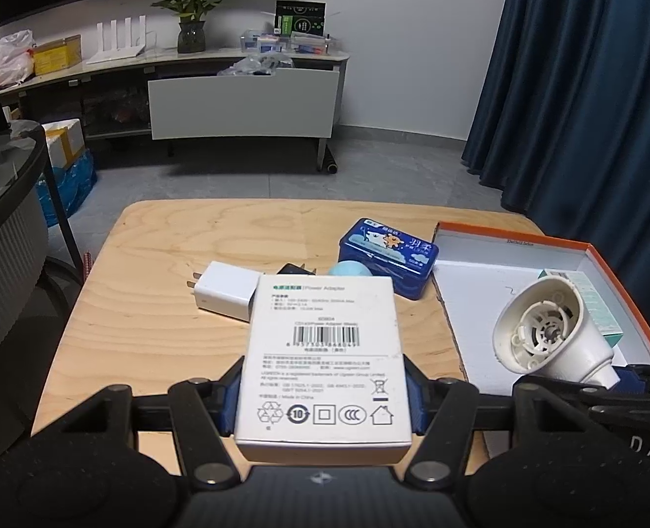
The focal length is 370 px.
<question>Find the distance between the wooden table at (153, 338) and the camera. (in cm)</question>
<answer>Roughly 26.7 centimeters.</answer>
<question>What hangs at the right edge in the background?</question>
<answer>A dark blue curtain hangs there.</answer>
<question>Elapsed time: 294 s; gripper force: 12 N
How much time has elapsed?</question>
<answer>294 s</answer>
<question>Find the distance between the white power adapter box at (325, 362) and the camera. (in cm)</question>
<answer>Roughly 12.3 centimeters.</answer>
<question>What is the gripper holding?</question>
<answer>It is holding a white power adapter box with a barcode on it.</answer>
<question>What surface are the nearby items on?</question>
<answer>They are on a light wooden tabletop.</answer>
